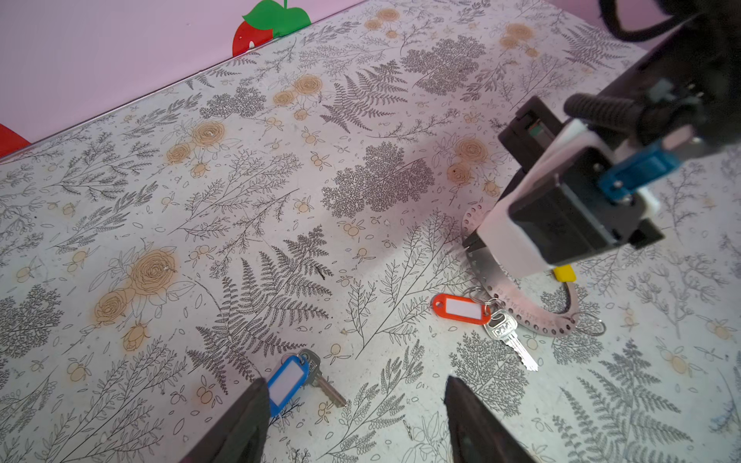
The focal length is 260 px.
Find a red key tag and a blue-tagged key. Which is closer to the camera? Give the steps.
Red key tag: pixel (454, 307), depth ≈ 23.3 cm
Blue-tagged key: pixel (289, 378), depth ≈ 20.7 cm
Compare the depths: 20.7 < 23.3
Answer: blue-tagged key
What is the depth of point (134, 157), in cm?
30.7
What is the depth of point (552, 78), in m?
0.380
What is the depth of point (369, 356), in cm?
22.0
